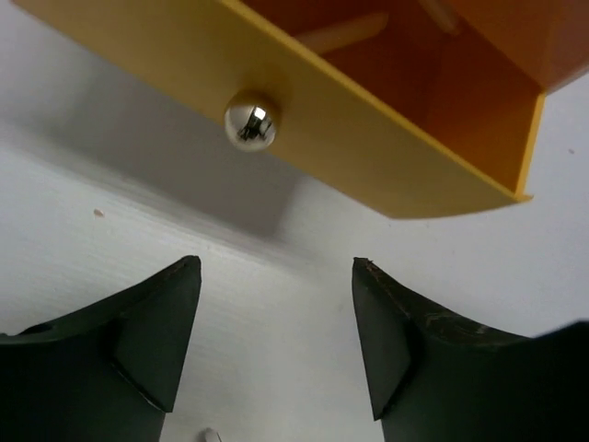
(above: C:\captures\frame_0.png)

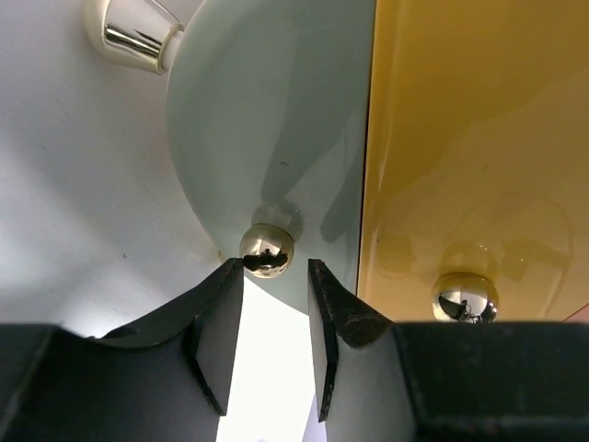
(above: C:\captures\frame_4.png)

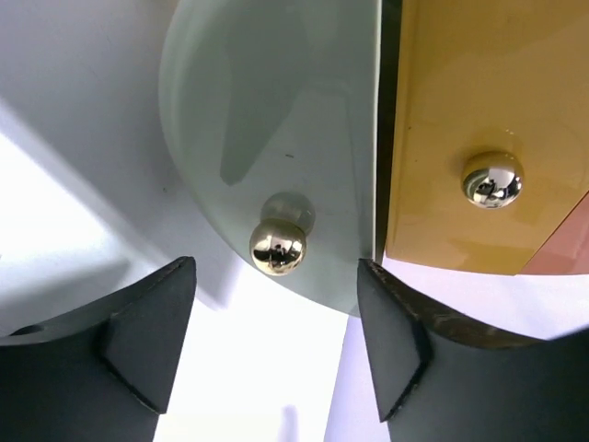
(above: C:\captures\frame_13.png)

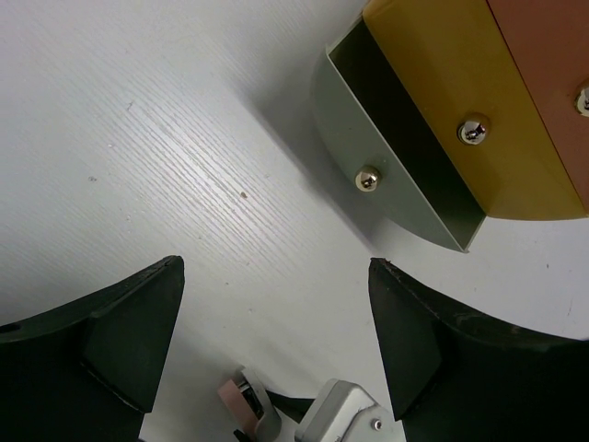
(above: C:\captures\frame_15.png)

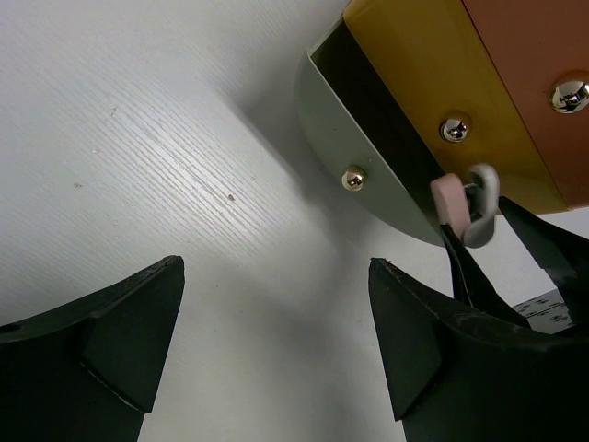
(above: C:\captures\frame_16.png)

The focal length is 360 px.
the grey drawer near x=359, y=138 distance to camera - 0.28 m
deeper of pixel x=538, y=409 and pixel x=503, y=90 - pixel x=503, y=90
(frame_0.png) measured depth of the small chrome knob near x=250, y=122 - 0.14 m
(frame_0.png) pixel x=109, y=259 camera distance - 0.24 m
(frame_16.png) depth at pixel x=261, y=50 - 0.34 m
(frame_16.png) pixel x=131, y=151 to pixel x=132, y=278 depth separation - 0.17 m
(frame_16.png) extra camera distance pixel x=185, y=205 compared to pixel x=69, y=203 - 0.04 m
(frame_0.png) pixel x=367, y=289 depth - 0.12 m
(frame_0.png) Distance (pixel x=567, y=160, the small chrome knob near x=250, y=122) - 0.48 m
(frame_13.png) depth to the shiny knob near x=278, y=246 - 0.14 m
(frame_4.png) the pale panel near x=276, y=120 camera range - 0.11 m
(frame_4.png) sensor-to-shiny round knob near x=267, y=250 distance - 0.14 m
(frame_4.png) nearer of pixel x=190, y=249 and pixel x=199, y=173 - pixel x=199, y=173
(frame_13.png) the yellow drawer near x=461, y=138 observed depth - 0.14 m
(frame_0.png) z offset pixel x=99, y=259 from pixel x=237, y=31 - 0.13 m
